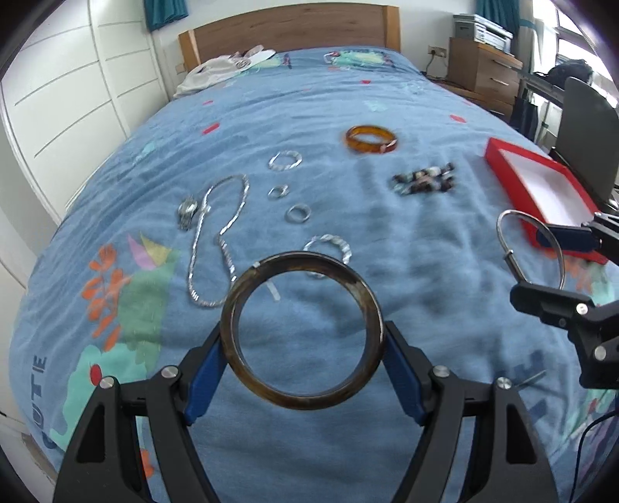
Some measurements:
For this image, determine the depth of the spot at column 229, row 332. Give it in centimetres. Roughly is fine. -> 10 centimetres
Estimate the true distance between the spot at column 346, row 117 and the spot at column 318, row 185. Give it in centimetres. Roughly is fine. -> 22 centimetres
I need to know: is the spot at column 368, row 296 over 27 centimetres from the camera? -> No
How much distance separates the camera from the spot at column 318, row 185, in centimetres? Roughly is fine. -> 25 centimetres
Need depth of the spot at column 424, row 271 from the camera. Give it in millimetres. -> 174 millimetres
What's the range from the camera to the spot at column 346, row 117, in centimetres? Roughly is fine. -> 37 centimetres
